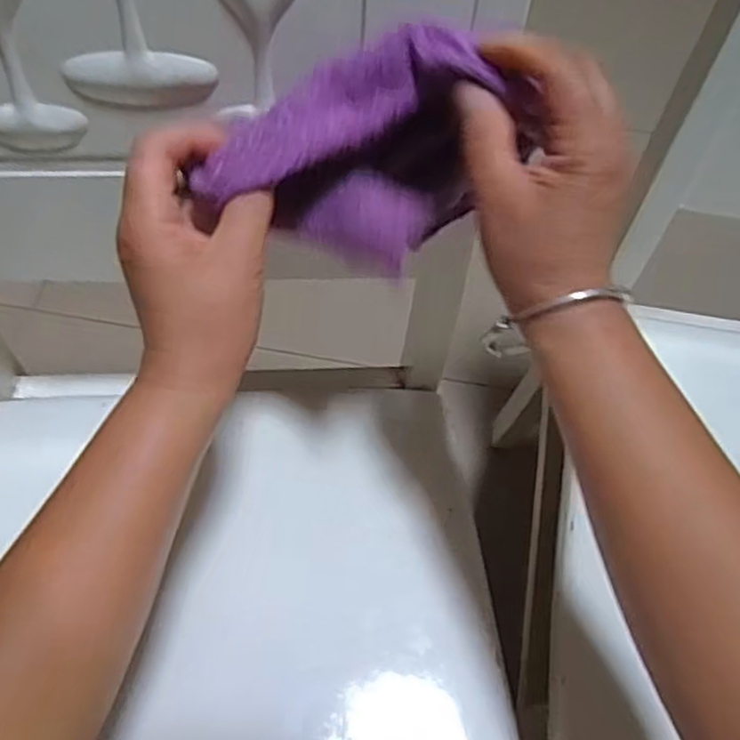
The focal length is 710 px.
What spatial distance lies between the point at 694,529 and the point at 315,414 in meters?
0.319

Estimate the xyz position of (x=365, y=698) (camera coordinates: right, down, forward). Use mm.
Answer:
(-3, 221, 476)

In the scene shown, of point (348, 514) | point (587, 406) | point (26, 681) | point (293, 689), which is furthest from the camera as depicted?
point (348, 514)

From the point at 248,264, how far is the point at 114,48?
130 millimetres

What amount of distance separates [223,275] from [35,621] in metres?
0.162

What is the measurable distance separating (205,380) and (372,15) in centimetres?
19.1

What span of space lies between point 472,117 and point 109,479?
0.737 ft

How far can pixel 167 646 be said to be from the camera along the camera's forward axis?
0.476 meters

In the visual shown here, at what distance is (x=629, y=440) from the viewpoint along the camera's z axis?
31.7cm

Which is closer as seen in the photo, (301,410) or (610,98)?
(610,98)

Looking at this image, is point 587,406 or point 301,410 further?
point 301,410

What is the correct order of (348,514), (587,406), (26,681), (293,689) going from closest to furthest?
(26,681) → (587,406) → (293,689) → (348,514)

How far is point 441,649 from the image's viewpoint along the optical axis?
490 millimetres

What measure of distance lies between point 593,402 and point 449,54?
169mm

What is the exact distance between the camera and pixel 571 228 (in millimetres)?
305

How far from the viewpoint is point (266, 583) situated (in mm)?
502

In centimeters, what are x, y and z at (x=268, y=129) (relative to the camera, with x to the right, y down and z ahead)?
(-4.6, -10.9, 32.2)

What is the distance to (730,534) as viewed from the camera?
0.299m

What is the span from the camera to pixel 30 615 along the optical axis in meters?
0.286

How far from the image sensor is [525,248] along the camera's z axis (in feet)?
1.029

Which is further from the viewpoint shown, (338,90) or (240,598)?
(240,598)

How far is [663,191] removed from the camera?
52.2cm

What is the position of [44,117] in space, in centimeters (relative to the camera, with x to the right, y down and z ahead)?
(-16.8, -13.0, 36.6)
